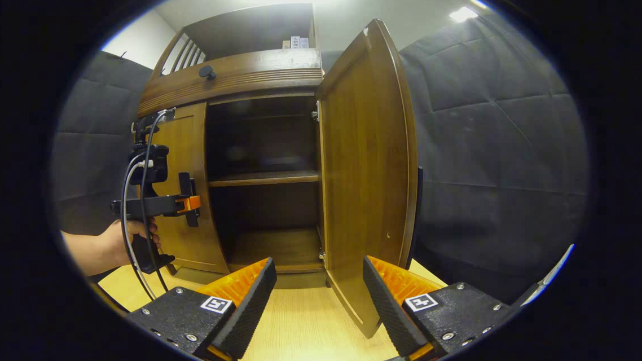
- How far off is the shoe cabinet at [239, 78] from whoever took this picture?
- Relative to the camera, the shoe cabinet at [239, 78] sits at a depth of 34.3 centimeters.
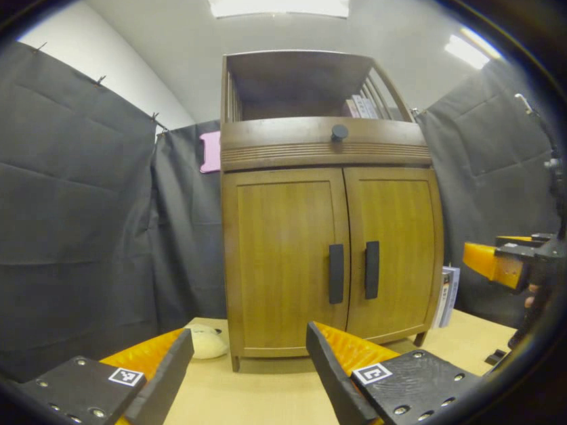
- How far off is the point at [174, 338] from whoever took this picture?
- Relative to the camera, the point at [174, 338] sits at a depth of 10.2 centimeters.
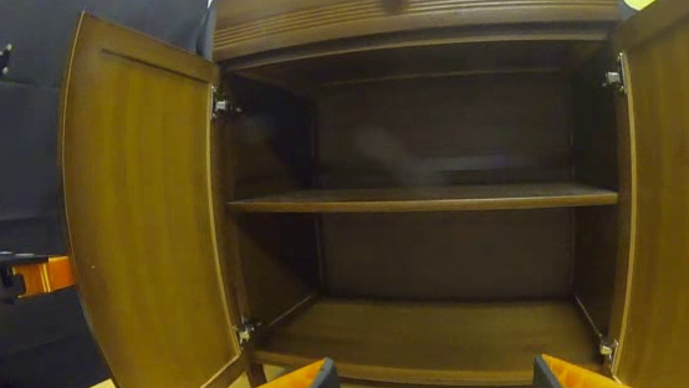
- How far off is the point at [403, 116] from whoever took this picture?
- Relative to the camera, the point at [403, 116] sits at a depth of 70.7 centimeters.
